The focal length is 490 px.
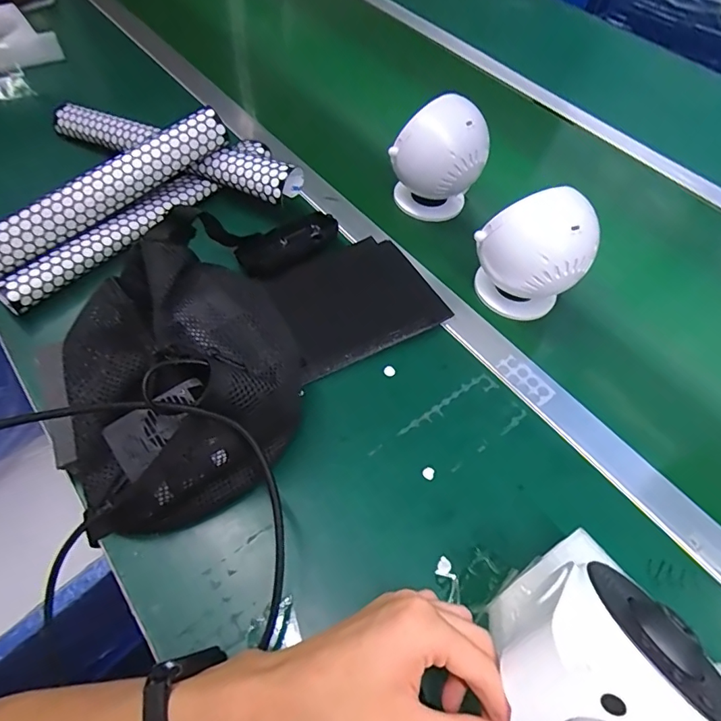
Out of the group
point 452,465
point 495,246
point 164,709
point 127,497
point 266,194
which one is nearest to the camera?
point 164,709

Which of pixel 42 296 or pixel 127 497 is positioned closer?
pixel 127 497

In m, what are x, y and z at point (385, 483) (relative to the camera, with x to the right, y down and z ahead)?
(0.021, 0.099, 0.395)

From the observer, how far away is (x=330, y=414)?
16.52 inches

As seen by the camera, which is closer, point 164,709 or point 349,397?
point 164,709

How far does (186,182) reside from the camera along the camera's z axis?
1.738ft

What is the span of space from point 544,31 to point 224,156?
823mm

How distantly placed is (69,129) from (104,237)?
7.87 inches

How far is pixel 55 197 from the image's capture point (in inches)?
18.15

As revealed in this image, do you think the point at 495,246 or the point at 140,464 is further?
the point at 495,246

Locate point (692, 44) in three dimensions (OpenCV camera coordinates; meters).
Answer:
(0.621, -0.592, 0.913)

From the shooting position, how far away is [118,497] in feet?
1.130

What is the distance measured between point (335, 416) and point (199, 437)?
118 millimetres

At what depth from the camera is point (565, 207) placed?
1.377 ft

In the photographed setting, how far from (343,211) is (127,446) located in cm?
39.1

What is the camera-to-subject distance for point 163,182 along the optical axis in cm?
51.4

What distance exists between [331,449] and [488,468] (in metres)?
0.132

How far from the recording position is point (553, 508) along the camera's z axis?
38.7 cm

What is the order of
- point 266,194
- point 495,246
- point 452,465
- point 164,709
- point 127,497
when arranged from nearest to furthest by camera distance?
point 164,709 → point 127,497 → point 452,465 → point 495,246 → point 266,194

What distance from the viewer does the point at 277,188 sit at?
0.511 metres

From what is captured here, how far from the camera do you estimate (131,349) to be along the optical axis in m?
0.378

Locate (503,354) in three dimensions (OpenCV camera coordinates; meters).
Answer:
(0.140, -0.006, 0.475)

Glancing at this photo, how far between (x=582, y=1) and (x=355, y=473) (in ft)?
5.899
